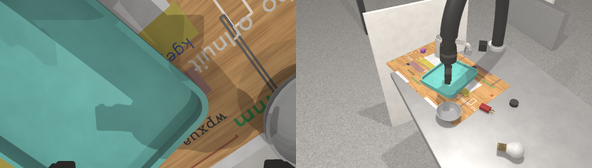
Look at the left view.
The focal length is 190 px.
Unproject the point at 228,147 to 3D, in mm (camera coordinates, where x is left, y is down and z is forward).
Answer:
(-81, 64, 198)

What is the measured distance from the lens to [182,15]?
0.552 ft

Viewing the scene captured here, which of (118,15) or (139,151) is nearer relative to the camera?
(118,15)

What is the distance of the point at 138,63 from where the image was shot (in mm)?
176

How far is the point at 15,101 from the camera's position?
0.19m

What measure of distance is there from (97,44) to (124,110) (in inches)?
2.61

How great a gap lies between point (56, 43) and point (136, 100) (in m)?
0.09

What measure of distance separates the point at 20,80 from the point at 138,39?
120mm

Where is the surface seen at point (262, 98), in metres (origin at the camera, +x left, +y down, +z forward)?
(-0.109, 0.013, 0.184)

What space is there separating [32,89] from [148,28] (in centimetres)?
12.4

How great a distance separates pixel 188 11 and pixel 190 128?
0.10 m

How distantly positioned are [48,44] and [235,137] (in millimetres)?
200

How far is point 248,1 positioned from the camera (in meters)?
0.16

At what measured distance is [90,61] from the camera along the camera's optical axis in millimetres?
177

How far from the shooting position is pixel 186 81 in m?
0.16

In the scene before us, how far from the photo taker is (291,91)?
17.8cm

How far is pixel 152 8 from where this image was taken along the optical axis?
16.8 cm

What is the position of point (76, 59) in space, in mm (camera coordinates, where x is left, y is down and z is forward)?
(65, -22, 177)

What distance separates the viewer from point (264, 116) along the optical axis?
6.44 inches
